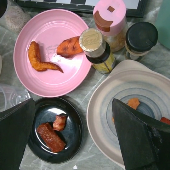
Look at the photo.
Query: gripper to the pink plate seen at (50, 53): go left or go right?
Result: Left
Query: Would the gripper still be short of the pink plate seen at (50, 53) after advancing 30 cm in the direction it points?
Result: No
